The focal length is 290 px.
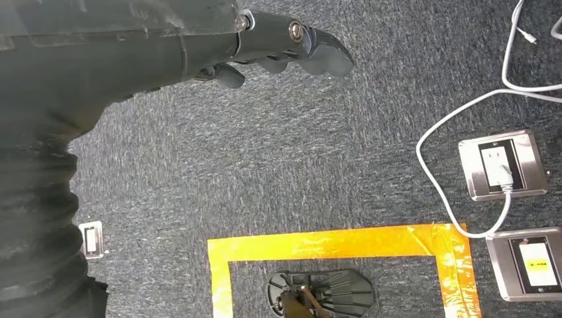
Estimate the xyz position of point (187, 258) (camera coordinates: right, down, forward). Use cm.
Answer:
(-25.9, 28.2, 79.1)

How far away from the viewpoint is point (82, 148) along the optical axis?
1.006 meters

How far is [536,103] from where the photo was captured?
0.496 m

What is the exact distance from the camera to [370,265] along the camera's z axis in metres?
0.585

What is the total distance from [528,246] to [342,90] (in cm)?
44.3

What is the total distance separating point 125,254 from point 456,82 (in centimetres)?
100.8

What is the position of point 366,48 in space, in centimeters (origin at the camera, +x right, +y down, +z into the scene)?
(18.7, -23.7, 62.3)

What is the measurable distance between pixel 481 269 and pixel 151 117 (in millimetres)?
907

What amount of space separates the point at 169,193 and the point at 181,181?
0.188 ft

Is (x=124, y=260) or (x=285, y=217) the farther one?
(x=124, y=260)

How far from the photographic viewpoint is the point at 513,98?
0.509 meters

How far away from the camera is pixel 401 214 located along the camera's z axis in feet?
1.865

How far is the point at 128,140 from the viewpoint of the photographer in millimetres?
915

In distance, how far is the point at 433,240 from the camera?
0.541 metres

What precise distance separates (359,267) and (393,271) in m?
0.067

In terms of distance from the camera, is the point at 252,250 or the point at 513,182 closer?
the point at 513,182

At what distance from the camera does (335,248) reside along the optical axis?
61.8cm

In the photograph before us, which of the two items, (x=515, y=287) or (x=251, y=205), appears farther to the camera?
(x=251, y=205)

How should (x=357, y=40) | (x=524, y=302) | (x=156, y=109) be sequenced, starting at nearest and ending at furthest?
(x=524, y=302), (x=357, y=40), (x=156, y=109)

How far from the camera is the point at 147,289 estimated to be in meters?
0.852

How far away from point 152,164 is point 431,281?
2.564 ft

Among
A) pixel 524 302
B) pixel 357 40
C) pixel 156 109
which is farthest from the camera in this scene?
pixel 156 109

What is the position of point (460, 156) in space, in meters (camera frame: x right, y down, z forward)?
(0.338, -0.001, 0.536)
